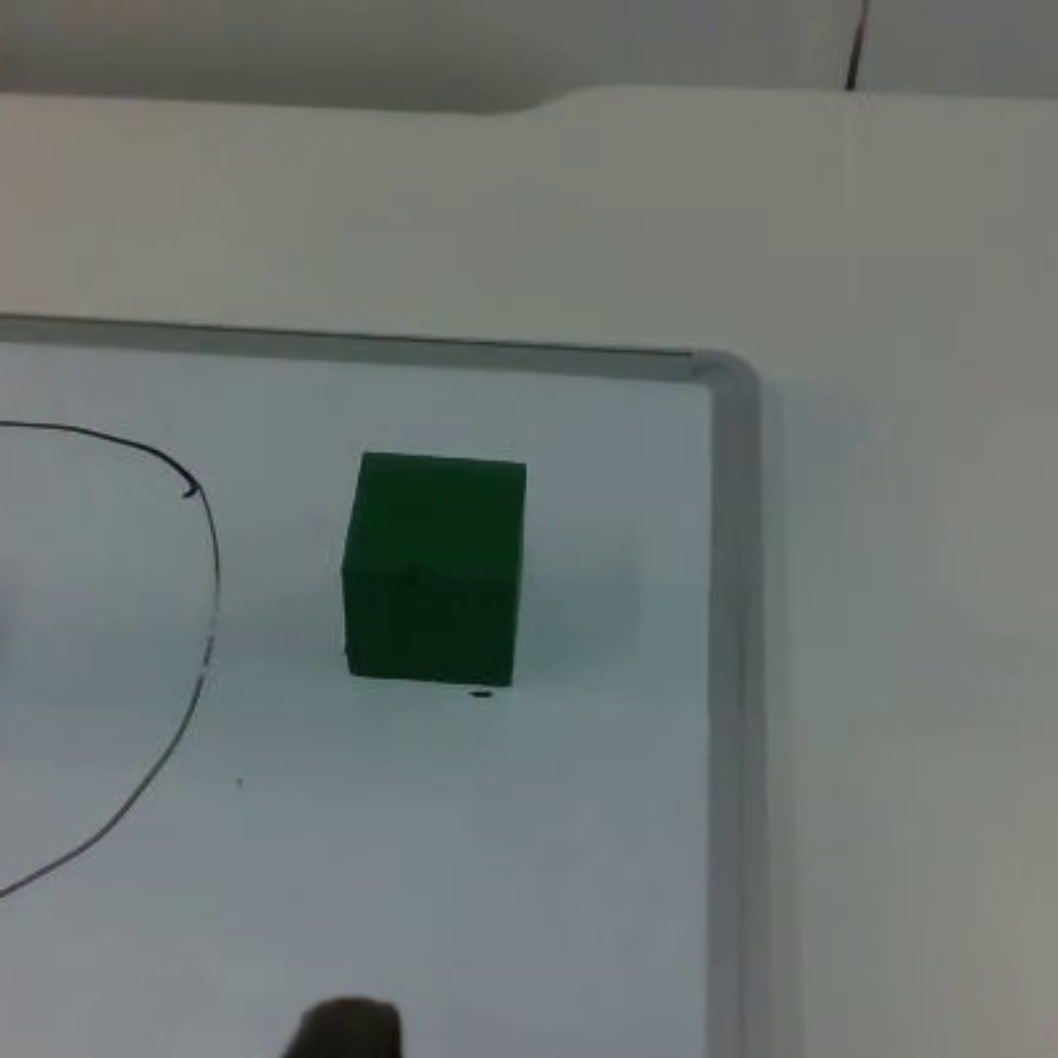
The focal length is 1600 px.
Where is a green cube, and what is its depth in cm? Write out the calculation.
Position in the image: (430, 572)
Edge pixels: (423, 680), (440, 460)
Size in the image = sqrt((440 - 423)^2 + (680 - 460)^2) = 221 px
True size: about 6.7 cm
Depth = focal length * true size / size in the image = 1600 * 6.7 / 221 = 48.5 cm
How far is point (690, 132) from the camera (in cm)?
70.3
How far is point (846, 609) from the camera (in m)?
0.513
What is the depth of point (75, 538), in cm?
53.3
